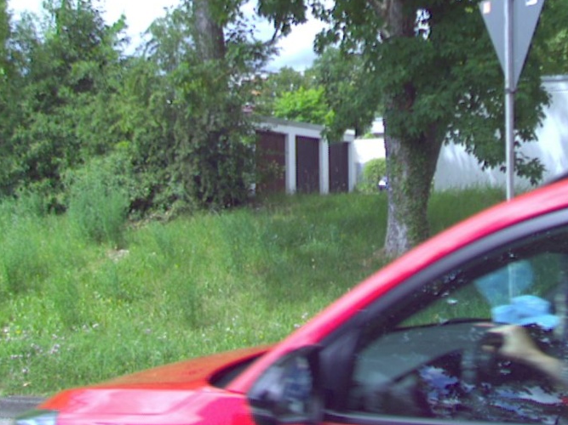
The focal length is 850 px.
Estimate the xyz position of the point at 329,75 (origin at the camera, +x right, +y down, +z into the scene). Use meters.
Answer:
(2.93, -8.89, 56.45)

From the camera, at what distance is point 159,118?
14.4 m

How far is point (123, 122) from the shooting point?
14.1 metres

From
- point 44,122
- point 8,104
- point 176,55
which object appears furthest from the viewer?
point 8,104

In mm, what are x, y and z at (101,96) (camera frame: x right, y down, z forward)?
(-3757, -2309, 17349)

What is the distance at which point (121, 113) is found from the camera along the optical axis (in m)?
14.7

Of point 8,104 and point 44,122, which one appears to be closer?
point 44,122

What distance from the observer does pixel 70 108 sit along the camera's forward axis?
626 inches

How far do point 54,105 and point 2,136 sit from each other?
1204 millimetres

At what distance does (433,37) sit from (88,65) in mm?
7858

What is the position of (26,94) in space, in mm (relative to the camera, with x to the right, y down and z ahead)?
(-5002, -2216, 16371)

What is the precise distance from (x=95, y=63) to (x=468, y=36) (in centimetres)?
948

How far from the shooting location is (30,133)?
52.3 feet

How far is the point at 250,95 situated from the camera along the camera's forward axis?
14745 millimetres

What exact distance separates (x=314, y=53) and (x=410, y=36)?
3.19m

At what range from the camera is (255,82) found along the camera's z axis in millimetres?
13925

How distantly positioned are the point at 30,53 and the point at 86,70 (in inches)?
146

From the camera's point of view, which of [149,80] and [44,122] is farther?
[44,122]

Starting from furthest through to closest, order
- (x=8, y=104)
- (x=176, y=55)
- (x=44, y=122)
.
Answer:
(x=8, y=104) → (x=44, y=122) → (x=176, y=55)

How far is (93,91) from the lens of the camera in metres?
16.6

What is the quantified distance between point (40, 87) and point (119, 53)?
1.72 metres

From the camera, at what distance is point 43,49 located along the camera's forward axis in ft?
55.8
